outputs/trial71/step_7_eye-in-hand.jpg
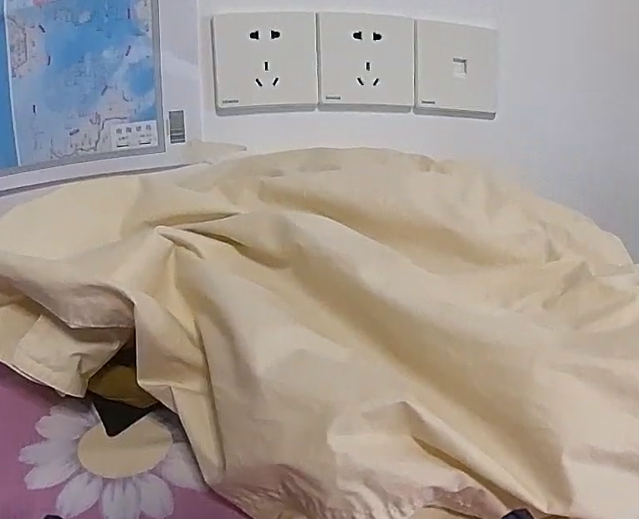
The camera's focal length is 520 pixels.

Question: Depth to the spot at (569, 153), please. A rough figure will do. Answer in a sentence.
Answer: The spot at (569, 153) has a depth from the camera of 20 inches.

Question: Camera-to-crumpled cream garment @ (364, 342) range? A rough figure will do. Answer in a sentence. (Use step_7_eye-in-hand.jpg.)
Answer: The crumpled cream garment @ (364, 342) is at a depth of 10 inches.

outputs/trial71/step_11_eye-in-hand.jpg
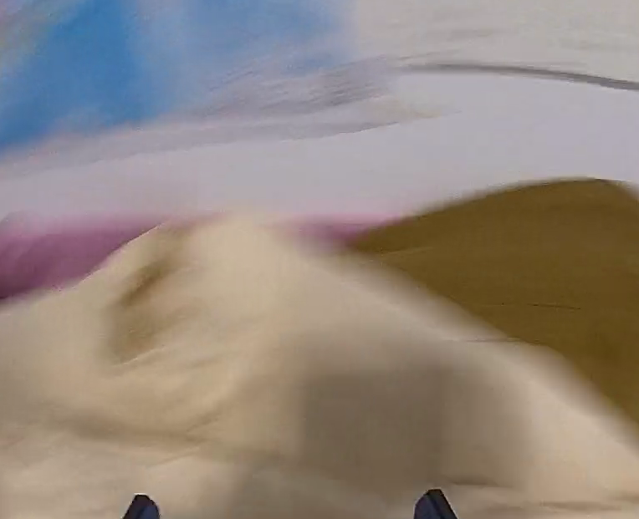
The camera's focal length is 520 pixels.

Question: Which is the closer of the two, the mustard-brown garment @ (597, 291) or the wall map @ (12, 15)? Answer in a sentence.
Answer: Of the mustard-brown garment @ (597, 291) and the wall map @ (12, 15), the shallower in depth is the mustard-brown garment.

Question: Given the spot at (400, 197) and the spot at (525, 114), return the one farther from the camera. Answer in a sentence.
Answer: Between the spot at (525, 114) and the spot at (400, 197), the one that lies farther from the camera is the spot at (400, 197).

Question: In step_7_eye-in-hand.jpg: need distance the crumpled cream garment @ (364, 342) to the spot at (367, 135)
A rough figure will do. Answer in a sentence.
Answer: The segment joining the crumpled cream garment @ (364, 342) and the spot at (367, 135) has a length of 10 inches.

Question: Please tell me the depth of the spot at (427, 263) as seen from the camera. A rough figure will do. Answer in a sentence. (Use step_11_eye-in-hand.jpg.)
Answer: The spot at (427, 263) sits 12 inches from the camera.

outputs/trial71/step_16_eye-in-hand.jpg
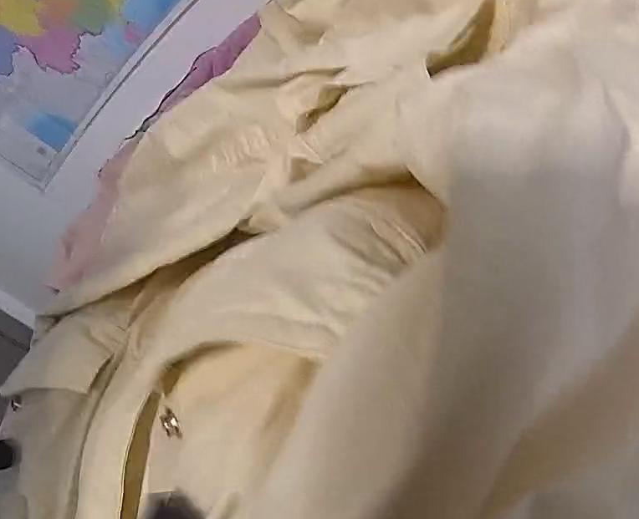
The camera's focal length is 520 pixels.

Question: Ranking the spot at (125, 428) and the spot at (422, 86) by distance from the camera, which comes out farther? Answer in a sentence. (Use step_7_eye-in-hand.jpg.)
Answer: Measured from the camera, the farther of the spot at (125, 428) and the spot at (422, 86) is the spot at (422, 86).

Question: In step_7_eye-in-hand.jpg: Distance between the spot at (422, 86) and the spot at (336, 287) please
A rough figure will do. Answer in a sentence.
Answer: The distance of the spot at (422, 86) from the spot at (336, 287) is about 11 inches.

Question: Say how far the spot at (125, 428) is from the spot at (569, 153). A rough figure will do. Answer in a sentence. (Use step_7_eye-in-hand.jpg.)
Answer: As the crow flies, the spot at (125, 428) to the spot at (569, 153) is 20 inches.

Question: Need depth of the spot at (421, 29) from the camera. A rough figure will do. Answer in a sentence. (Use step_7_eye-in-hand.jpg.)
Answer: Judging by eye, the spot at (421, 29) is 17 inches from the camera.

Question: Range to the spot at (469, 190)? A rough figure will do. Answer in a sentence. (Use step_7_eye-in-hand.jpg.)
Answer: The estimated depth of the spot at (469, 190) from the camera is 14 inches.

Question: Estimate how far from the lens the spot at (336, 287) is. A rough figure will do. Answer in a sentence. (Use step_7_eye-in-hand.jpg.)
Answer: Looking through the camera, the spot at (336, 287) is about 10 inches away.

